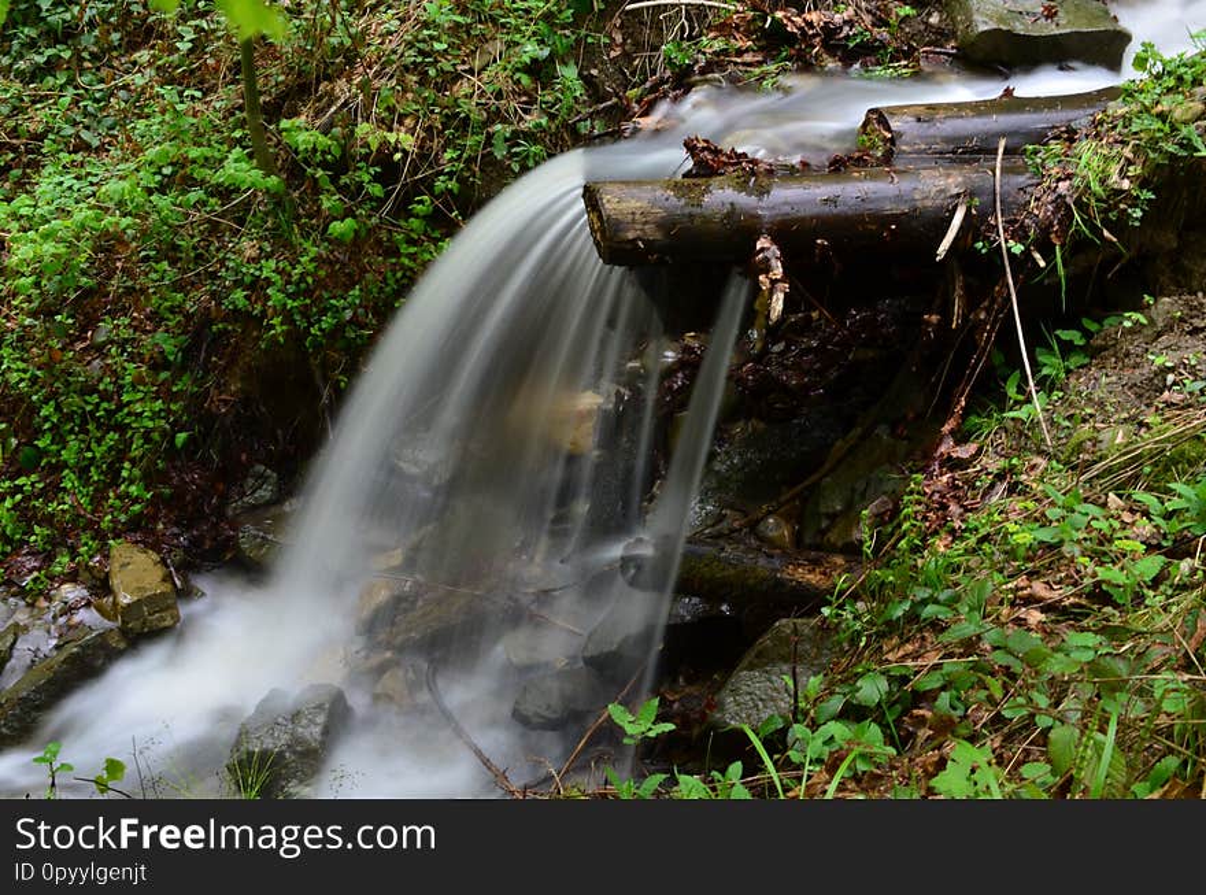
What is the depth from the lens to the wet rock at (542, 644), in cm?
432.4
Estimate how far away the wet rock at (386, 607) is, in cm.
469.9
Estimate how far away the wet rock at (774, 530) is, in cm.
420.7
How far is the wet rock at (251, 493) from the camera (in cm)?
530.1
